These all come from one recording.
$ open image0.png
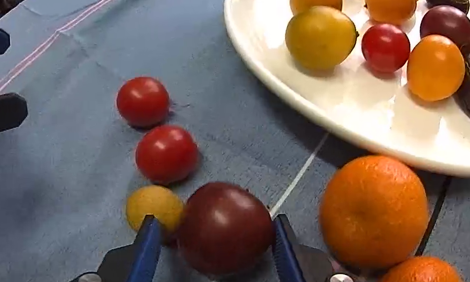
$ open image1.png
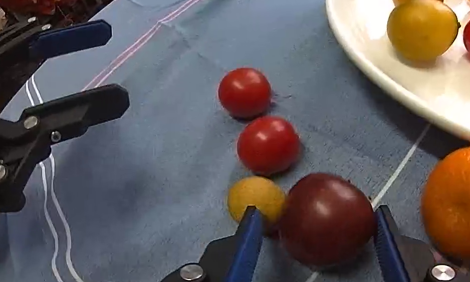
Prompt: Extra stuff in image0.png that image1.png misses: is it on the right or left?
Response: right

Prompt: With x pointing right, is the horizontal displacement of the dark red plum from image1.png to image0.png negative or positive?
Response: negative

